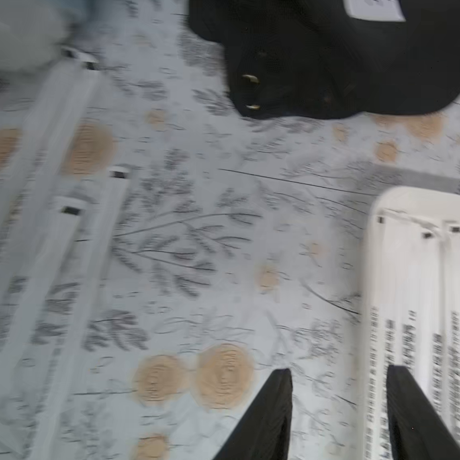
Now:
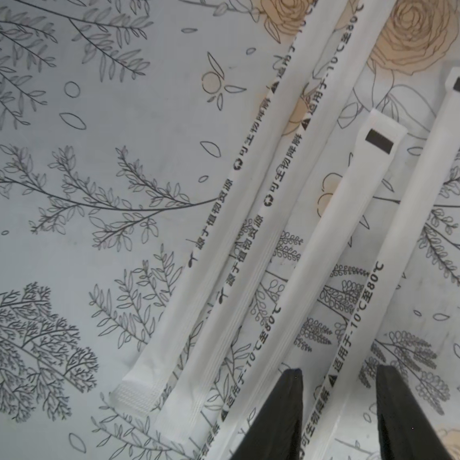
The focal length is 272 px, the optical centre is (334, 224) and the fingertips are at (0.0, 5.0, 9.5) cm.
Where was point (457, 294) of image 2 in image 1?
[140, 278]
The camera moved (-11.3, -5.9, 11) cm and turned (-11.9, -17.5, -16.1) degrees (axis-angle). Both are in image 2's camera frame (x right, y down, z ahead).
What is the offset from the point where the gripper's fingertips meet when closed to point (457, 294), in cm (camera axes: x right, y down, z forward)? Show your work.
In image 1: (140, 278)
Lens distortion: small
Corrected for the turn = (140, 278) rotated by (11.9, 17.5, 16.1) degrees = (246, 181)
Disparity in x = 246 − 457 = -211 px
Pixels from centre = 246 − 334 = -88 px
Depth = (focal length × move right − pixels from centre × move ahead) ÷ disparity = (272 × (-11.3) − (-88) × 11) ÷ (-211) = (-3073.6 − (-968)) ÷ (-211) = -2105.6 ÷ (-211) = 10.0 cm
Right of the camera ≈ 4.5 cm
Down from the camera ≈ 2.4 cm
Offset = (right, down, depth) − fingertips = (4.5, 2.4, 10.0) − (0.0, 5.0, 9.5) = (4.5, -2.6, 0.5) cm
Would the fingertips close on that exact spot? no
